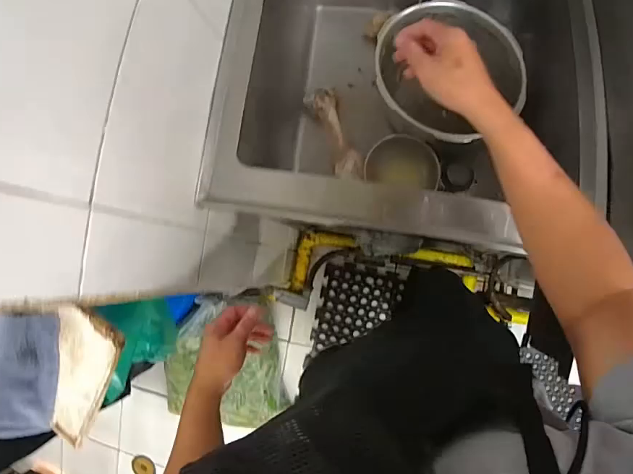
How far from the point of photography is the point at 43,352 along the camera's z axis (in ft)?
1.745

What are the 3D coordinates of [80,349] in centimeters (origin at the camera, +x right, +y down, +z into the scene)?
(-32.1, 15.3, 53.4)

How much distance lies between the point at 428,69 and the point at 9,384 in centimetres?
65.5

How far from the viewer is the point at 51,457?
1.416 m

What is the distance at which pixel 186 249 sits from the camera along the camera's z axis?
626mm

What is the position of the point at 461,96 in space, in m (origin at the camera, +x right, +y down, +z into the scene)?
(0.142, -0.136, 0.402)

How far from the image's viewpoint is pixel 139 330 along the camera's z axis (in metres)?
0.657

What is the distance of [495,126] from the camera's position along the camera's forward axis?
1.287ft

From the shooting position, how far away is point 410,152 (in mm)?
919

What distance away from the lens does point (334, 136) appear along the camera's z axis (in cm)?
92.7

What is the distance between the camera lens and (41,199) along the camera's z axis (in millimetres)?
329

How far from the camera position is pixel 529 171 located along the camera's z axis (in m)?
0.373

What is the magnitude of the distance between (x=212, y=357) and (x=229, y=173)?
270mm

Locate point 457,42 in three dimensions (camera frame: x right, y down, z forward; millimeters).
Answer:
(144, -193, 398)
